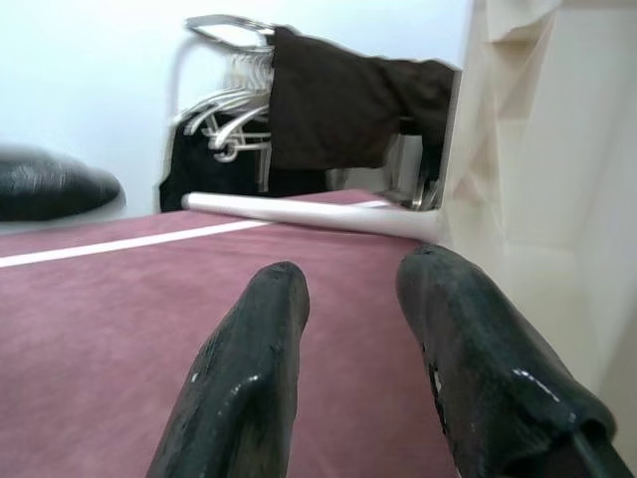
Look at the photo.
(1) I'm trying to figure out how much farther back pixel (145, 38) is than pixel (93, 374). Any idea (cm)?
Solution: about 55.0 cm
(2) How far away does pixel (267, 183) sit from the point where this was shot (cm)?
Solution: about 88.0 cm
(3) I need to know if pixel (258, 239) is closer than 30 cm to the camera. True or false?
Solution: false
